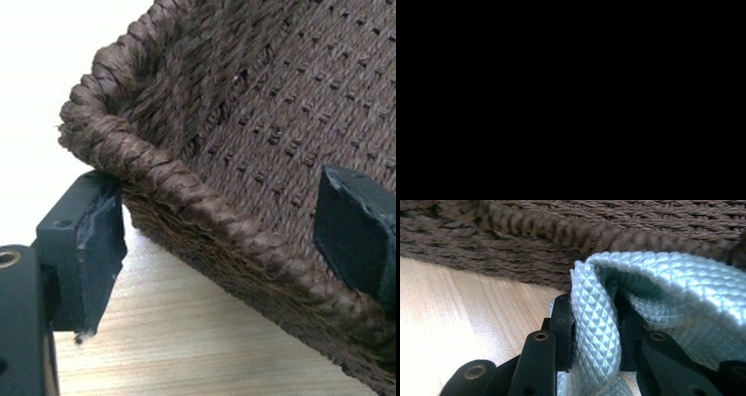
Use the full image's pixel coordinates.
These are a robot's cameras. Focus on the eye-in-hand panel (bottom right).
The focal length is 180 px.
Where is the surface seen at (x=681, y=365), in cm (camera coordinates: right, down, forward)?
(3.4, 2.1, 5.5)

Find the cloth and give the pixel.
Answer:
[686, 289]

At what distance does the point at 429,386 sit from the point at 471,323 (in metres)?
0.04

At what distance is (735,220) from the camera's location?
0.14 meters

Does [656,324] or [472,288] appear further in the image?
[472,288]

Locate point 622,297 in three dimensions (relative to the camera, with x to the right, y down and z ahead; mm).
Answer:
(25, 0, 90)

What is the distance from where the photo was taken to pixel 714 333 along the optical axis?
0.230 ft

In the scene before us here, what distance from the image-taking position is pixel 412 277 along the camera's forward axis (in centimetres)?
13.9

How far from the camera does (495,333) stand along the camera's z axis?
0.12 m

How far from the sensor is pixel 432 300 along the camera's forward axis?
0.433 feet

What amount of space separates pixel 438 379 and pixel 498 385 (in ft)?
0.28

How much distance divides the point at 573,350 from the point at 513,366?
1.01 inches

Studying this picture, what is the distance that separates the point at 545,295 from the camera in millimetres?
129

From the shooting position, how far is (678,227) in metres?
0.14

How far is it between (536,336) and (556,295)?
59 mm

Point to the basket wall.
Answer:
(522, 232)

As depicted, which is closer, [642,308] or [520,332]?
[642,308]

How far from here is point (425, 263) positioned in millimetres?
143

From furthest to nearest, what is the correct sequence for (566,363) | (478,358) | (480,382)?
1. (478,358)
2. (566,363)
3. (480,382)
